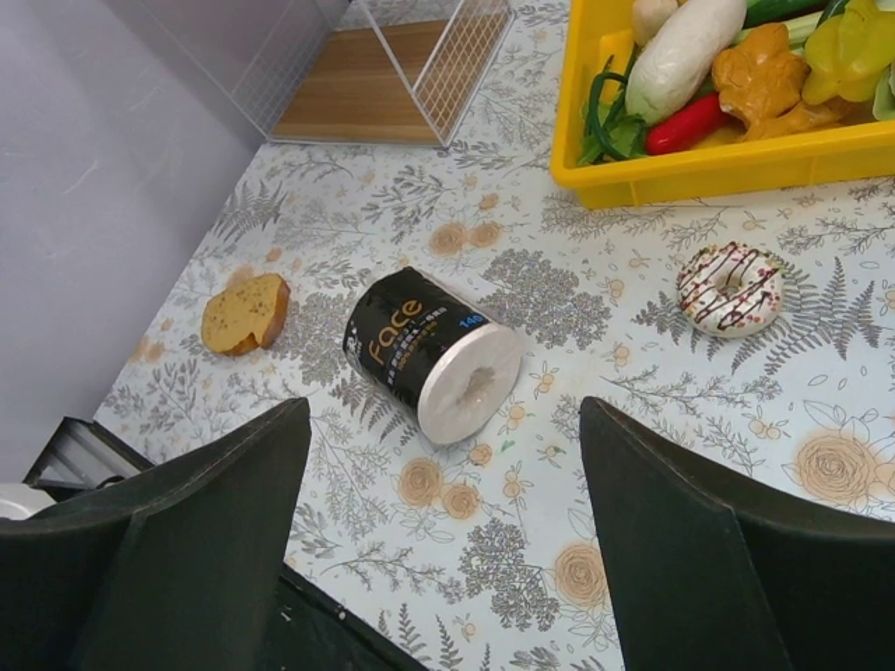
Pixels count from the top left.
(1) From the camera's view, which side of the white roll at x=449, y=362 should you push, right or left, to slide it toward the white donut?
(A) right (B) left
Solution: (B)
(2) If the image is turned a quarter turn counterclockwise, does the white donut end up lower or higher than the white roll?
(A) lower (B) higher
Solution: (B)
